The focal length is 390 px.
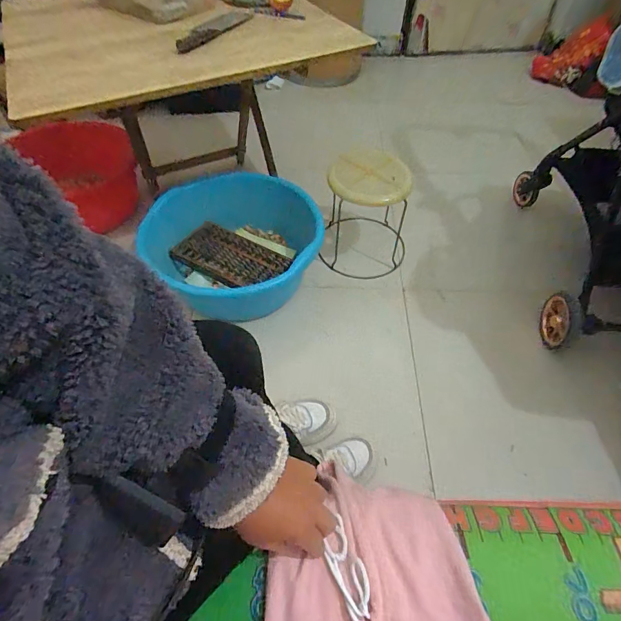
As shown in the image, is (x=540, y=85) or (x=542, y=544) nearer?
(x=542, y=544)

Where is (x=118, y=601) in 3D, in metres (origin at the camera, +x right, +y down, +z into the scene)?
(-0.135, 0.204, 0.282)

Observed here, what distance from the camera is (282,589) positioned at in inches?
14.88

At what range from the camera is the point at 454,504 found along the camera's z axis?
1.465 ft

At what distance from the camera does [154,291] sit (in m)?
0.280

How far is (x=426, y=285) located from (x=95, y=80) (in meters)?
0.982

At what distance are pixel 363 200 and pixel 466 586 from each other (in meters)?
0.815

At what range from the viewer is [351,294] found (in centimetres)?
111.6

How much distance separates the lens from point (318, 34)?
32.17 inches

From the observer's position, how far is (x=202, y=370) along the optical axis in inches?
11.25

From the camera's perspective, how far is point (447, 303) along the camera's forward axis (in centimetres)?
112.5

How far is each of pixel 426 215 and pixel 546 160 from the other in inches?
15.07

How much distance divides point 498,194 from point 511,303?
1.464 feet

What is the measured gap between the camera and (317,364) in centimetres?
104.6

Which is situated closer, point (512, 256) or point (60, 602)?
point (60, 602)

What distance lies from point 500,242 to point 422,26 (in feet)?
4.248

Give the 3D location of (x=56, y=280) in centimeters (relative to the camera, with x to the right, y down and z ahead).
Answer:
(-13.5, -1.6, 20.8)

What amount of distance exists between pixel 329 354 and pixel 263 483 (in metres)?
0.759

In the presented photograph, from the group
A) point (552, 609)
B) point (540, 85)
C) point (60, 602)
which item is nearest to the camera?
point (60, 602)

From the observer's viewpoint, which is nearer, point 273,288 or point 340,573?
point 340,573

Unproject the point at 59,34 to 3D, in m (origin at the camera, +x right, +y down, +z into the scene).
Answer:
(-0.662, -0.730, 1.017)

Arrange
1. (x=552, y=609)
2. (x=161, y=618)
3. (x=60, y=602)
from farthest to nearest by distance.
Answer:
(x=552, y=609) → (x=161, y=618) → (x=60, y=602)

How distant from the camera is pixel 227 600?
379 mm
